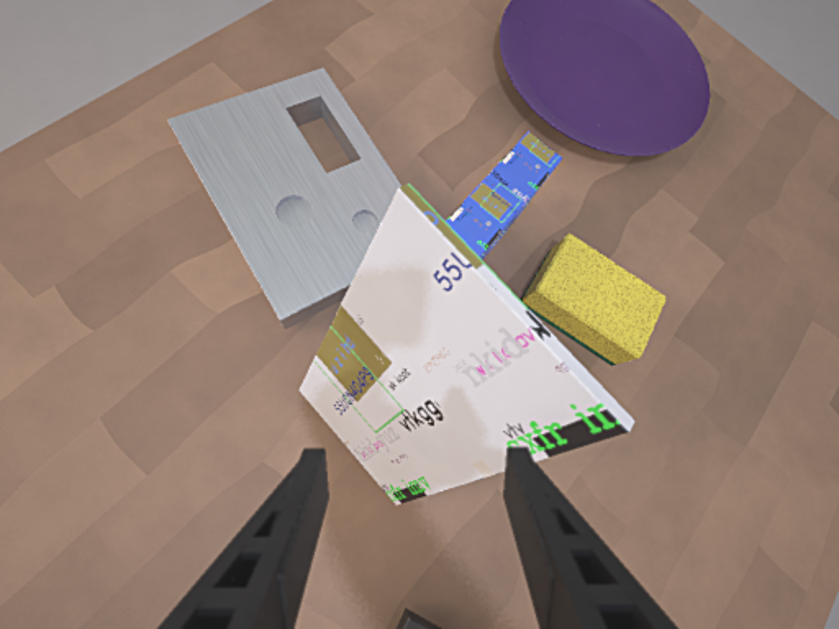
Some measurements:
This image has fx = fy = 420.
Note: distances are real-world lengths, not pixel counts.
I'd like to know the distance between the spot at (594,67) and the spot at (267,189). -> approx. 37.3 cm
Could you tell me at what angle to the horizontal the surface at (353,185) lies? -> approx. 0 degrees
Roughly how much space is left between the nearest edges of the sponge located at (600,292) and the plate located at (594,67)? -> approx. 10.6 cm
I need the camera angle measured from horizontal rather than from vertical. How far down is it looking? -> approx. 71 degrees
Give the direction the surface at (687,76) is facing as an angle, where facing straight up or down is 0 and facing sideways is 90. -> approx. 30 degrees
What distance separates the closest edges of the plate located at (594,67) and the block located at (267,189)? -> approx. 15.4 cm
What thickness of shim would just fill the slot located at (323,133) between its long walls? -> approx. 3.2 cm
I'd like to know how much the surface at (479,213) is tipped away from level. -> approx. 0 degrees
